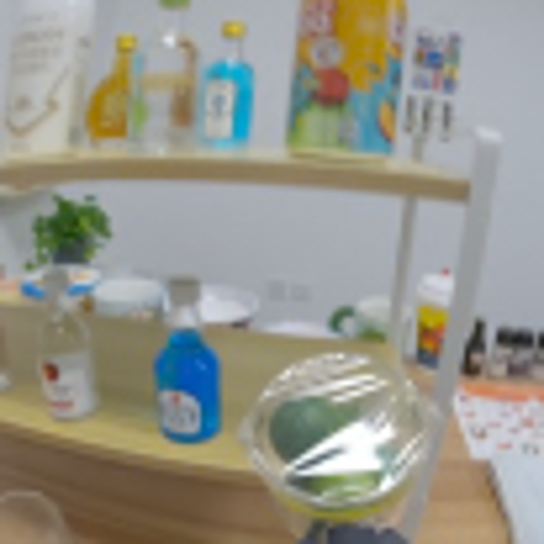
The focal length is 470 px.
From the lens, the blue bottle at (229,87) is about 0.306 meters away.
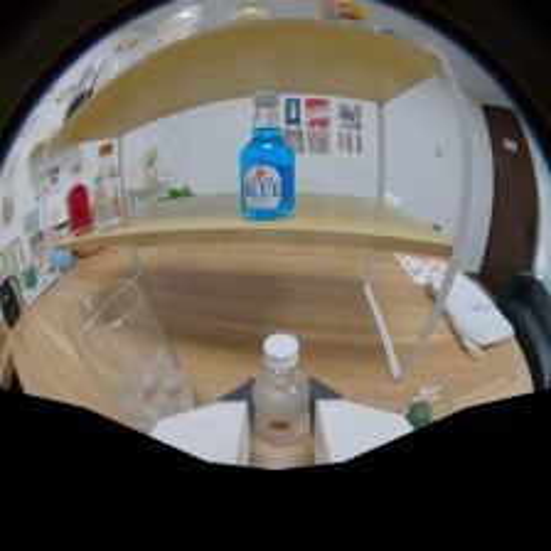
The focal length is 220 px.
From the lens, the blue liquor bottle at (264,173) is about 0.125 meters away.
